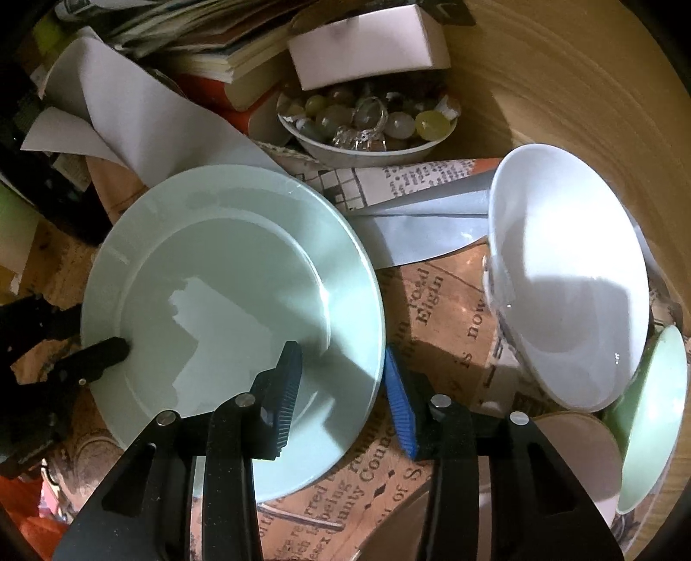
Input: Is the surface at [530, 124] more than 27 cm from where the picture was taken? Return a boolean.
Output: False
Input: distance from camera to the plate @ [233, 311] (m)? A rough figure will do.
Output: 0.13 m
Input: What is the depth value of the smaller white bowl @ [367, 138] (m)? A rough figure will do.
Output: 0.11 m
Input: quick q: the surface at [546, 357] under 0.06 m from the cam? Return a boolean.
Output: False
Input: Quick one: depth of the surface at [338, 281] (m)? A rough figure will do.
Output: 0.12 m
